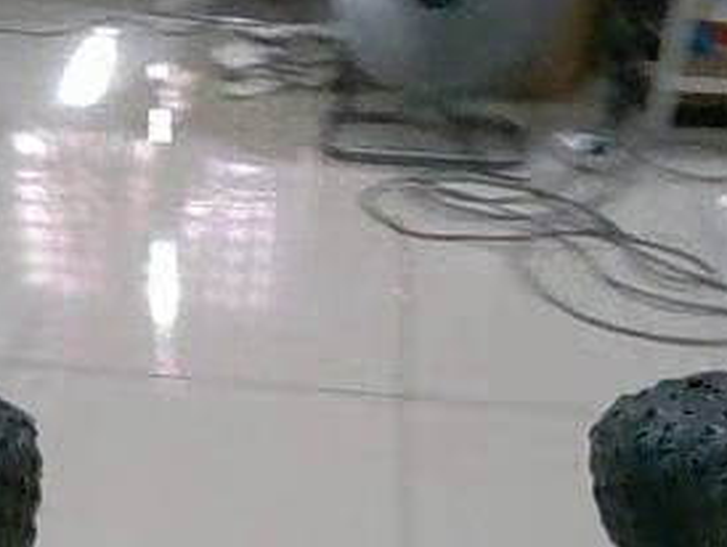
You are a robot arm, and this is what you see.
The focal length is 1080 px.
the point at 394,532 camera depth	45.9 inches.
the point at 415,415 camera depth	53.0 inches.
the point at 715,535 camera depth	3.4 inches.
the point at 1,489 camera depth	3.4 inches.
